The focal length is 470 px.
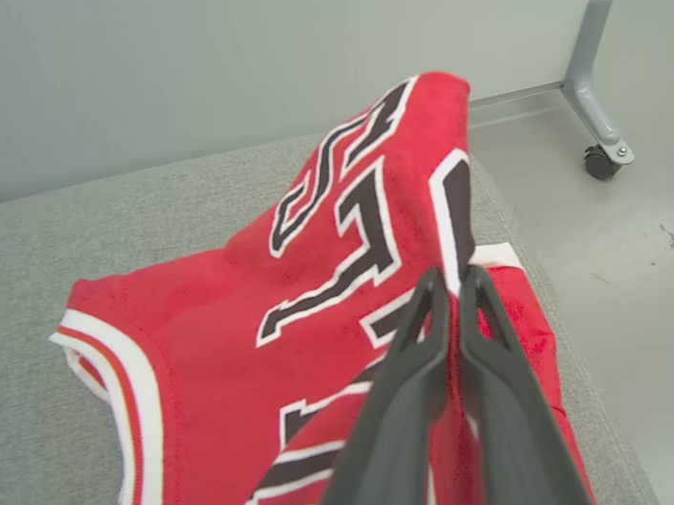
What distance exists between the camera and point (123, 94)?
0.67 meters

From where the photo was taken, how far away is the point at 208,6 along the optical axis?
1.922ft

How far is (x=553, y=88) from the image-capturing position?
80.1 cm

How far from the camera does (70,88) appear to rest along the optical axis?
64.5cm

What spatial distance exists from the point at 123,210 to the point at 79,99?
394mm

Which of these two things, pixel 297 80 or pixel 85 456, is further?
pixel 297 80

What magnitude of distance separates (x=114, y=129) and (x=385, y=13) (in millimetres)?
402

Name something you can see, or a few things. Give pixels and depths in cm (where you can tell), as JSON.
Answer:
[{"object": "grey metal frame leg", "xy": [583, 69], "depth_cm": 72.1}, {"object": "red sleeveless cloth jersey", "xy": [196, 318]}]

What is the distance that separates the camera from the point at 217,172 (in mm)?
368

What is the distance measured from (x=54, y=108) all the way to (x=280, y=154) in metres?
0.44

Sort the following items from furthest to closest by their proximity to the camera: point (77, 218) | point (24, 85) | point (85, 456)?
1. point (24, 85)
2. point (77, 218)
3. point (85, 456)

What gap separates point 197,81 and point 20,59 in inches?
7.42

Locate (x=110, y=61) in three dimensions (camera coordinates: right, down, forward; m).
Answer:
(-0.270, -0.231, 0.625)

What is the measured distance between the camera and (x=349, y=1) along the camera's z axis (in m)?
0.61

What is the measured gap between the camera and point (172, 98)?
2.241ft

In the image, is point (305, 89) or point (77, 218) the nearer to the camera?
point (77, 218)

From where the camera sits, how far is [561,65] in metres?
0.76

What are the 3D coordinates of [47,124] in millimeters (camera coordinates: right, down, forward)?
(-368, -166, 682)
